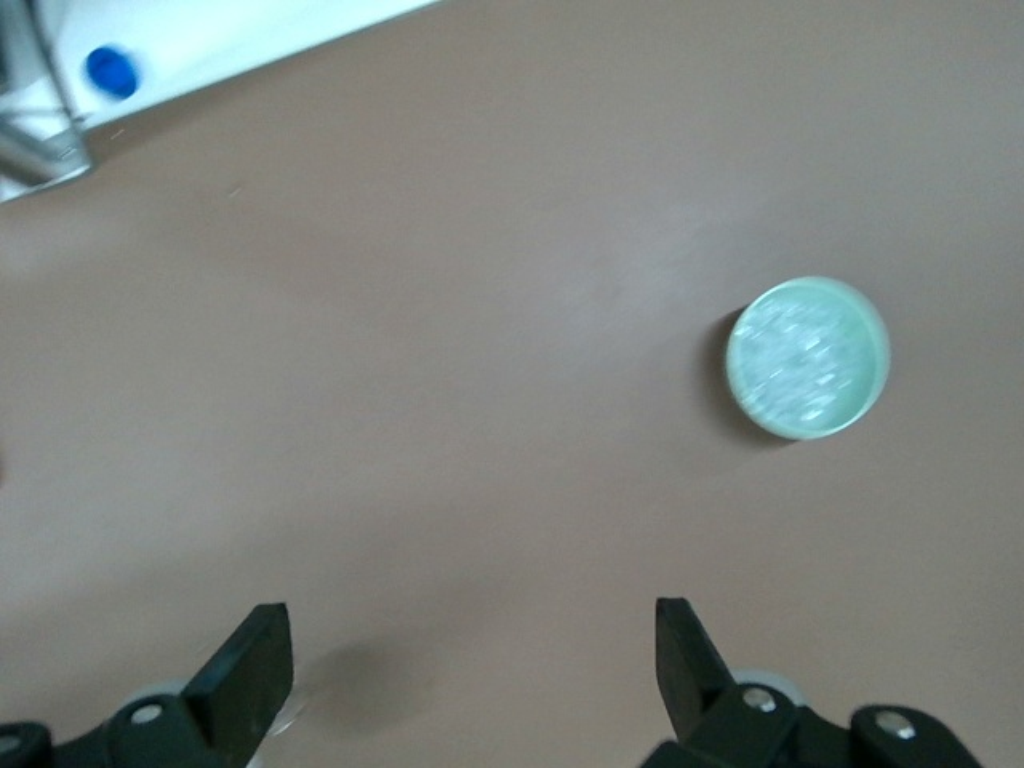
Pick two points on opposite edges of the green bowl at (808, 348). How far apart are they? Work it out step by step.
Physical size ≈ 13.5 cm
Edge pixels: (764, 293), (851, 423)
Apparent size = √((851 - 764)² + (423 - 293)²) = 156 px
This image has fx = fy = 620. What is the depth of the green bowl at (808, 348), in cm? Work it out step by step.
Distance = focal length × physical size / apparent size = 620 × 13.5 / 156 = 53.7 cm
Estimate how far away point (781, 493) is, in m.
0.578
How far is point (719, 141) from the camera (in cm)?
58.1
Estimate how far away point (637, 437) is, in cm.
57.6
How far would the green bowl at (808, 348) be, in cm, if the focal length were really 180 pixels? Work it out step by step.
Distance = focal length × physical size / apparent size = 180 × 13.5 / 156 = 15.6 cm
